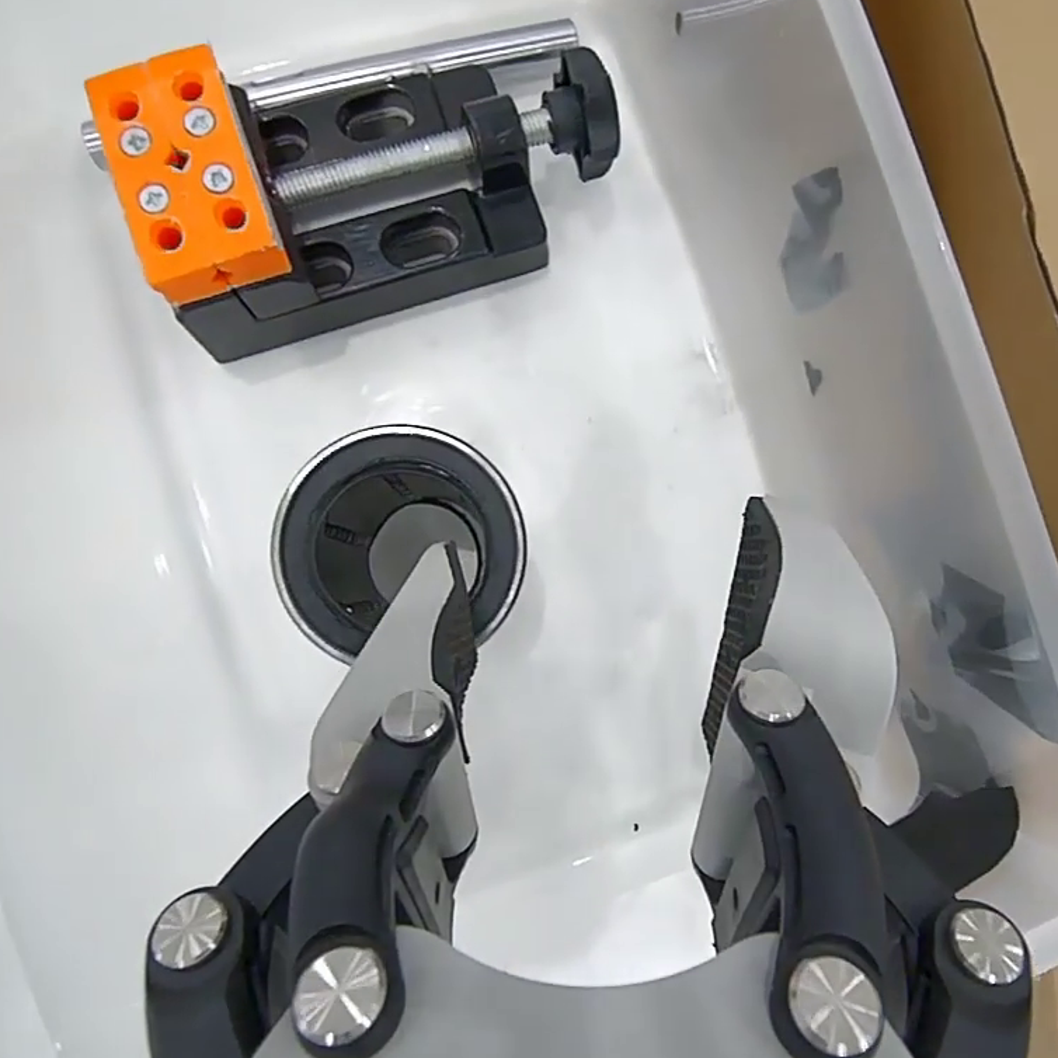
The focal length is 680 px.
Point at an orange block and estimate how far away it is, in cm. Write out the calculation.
Location: (177, 150)
Edge pixels: (144, 62), (225, 289)
Size in pixels = √((225 - 144)² + (289 - 62)²) = 241 px
Actual size ≈ 5.9 cm
Depth = focal length · actual size / size in pixels = 680 · 5.9 / 241 = 16.6 cm
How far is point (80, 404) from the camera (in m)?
0.198
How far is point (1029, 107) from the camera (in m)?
0.180
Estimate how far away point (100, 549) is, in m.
0.197
